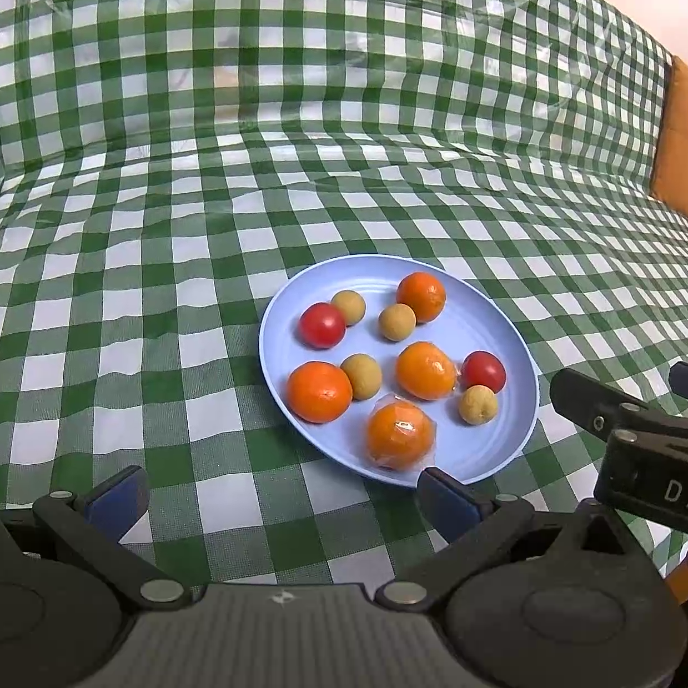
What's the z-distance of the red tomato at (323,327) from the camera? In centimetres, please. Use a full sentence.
The z-distance from the camera to the red tomato at (323,327) is 27.1 cm.

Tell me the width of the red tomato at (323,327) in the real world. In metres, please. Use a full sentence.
The red tomato at (323,327) is approximately 0.030 m in width.

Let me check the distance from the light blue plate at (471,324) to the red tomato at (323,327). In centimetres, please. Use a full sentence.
The distance from the light blue plate at (471,324) to the red tomato at (323,327) is 12.3 cm.

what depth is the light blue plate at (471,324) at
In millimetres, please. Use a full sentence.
The light blue plate at (471,324) lies at roughly 299 mm from the camera.

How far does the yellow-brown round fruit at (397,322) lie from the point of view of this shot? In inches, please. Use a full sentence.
The camera sees the yellow-brown round fruit at (397,322) at a depth of 11.0 in.

